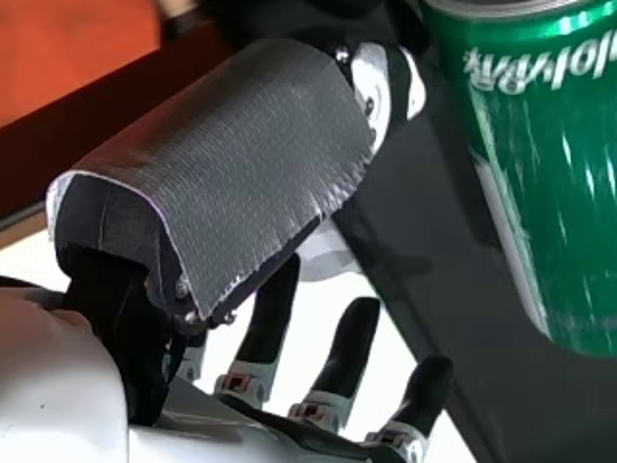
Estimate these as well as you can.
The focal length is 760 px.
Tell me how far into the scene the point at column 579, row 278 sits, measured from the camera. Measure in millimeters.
approximately 189 millimeters
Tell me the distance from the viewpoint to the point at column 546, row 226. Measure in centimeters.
approximately 17.8 centimeters
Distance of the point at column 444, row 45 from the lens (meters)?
approximately 0.156 meters
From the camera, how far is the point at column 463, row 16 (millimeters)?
approximately 145 millimeters
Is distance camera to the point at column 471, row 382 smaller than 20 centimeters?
nope
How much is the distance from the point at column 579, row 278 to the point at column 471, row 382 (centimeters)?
approximately 12.3 centimeters
